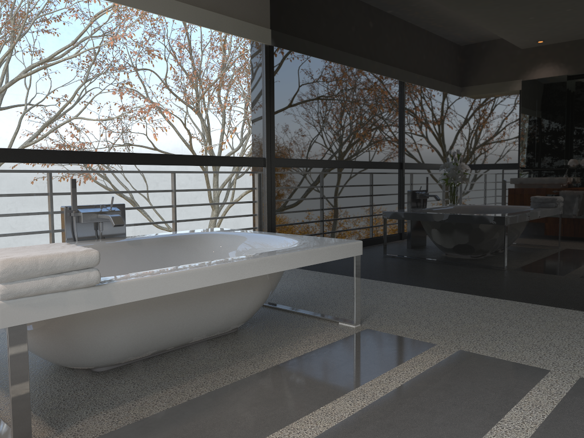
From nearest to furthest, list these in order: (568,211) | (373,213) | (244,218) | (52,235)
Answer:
1. (568,211)
2. (373,213)
3. (52,235)
4. (244,218)

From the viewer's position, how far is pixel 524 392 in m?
2.04

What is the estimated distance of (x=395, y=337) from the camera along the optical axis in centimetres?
276

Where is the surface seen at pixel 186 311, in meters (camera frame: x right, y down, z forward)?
(-0.49, 0.45, 2.37)

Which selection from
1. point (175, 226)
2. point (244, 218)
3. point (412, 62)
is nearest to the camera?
point (412, 62)

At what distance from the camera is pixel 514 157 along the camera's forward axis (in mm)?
3491

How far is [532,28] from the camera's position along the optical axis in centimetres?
337

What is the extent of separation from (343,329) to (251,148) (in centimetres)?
1849

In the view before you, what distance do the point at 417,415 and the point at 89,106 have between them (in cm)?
464

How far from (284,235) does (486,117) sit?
168cm

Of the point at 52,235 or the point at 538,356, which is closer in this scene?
the point at 538,356

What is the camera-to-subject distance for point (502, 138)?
354 cm

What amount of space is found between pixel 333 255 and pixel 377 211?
160cm

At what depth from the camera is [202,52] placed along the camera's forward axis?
18841 millimetres

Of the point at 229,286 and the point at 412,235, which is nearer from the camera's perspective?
the point at 229,286

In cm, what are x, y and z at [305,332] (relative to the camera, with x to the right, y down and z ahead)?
(8, 67, 286)

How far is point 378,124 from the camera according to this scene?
421 centimetres

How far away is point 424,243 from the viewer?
157 inches

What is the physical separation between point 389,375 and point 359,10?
3.17 meters

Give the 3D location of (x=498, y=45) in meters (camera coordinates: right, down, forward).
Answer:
(1.44, -1.17, 3.52)

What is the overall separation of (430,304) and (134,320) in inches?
82.3

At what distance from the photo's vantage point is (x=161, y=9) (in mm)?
4041

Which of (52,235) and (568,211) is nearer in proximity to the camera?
(568,211)
